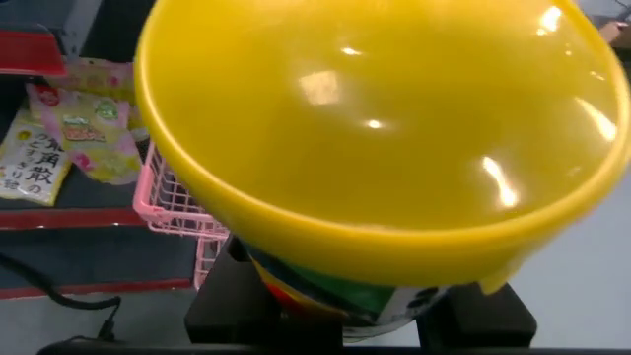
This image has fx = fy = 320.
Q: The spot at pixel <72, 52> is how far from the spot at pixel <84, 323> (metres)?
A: 1.004 m
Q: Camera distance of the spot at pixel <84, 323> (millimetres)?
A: 1009 mm
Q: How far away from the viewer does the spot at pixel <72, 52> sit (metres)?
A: 0.339 m
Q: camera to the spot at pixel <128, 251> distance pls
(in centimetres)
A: 100.5 cm
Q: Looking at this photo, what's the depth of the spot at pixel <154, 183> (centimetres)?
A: 50.6 cm
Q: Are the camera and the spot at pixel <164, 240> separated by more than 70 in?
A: no
